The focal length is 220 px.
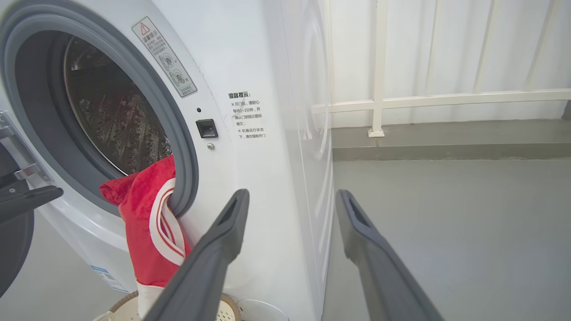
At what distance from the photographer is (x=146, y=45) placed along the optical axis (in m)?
0.222

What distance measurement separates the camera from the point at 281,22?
0.195 metres

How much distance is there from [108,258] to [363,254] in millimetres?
612

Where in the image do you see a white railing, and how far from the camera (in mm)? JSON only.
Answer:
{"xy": [379, 103], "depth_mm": 936}

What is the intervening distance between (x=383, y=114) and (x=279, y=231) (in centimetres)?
91.7

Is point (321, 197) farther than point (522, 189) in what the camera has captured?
No

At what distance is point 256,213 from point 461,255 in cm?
57.7

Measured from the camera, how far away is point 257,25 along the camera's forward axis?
173mm

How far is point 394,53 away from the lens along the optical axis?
2.742 ft

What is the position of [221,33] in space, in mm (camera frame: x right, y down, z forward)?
(-54, -107, 182)

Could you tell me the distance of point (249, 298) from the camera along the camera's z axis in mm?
388

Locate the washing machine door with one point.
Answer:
[11,253]

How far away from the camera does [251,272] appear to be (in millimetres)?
346

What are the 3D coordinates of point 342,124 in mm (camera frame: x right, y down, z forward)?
(279, -177, 1067)

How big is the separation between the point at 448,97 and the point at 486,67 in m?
0.162

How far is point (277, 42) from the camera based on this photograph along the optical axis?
0.628 ft

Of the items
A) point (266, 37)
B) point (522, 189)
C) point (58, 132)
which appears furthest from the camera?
point (522, 189)

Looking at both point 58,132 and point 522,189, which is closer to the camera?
point 58,132

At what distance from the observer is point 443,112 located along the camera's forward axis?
95.1 centimetres
